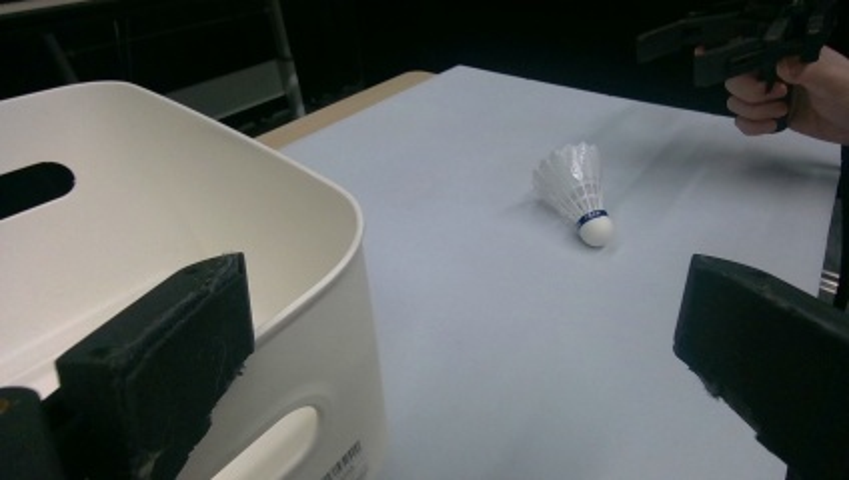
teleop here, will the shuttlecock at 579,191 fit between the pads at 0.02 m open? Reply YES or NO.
NO
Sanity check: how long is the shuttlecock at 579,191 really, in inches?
Approx. 2.9 in
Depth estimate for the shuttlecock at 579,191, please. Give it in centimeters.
Approx. 34.8 cm
